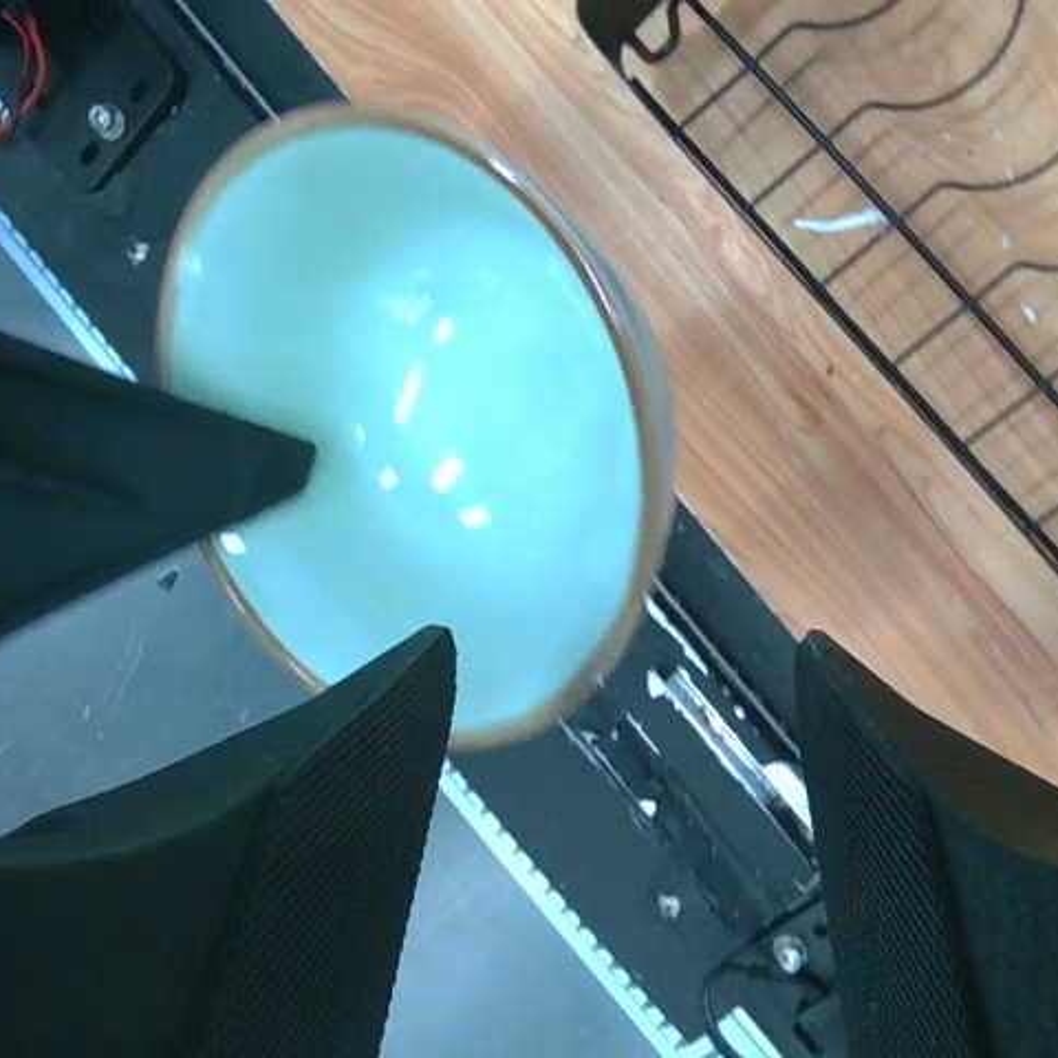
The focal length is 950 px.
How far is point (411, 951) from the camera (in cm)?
42.5
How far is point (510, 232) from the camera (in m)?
0.167
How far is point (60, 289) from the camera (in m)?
0.408
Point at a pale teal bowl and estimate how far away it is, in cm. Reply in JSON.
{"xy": [404, 320], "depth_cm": 19.9}
